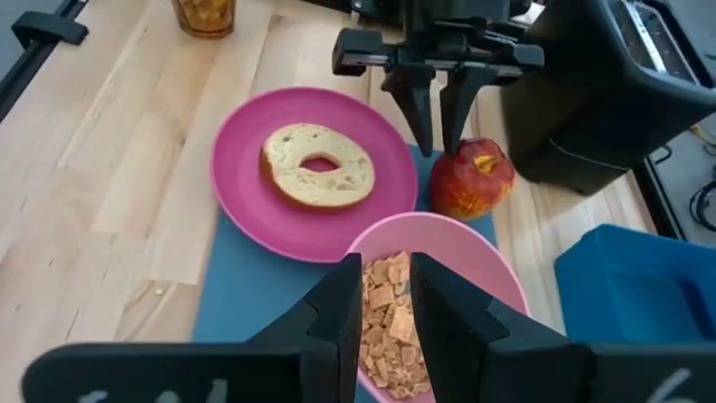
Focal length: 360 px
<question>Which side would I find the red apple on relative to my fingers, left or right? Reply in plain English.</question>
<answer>Right for the red apple.</answer>
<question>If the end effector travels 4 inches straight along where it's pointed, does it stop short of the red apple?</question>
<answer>yes</answer>
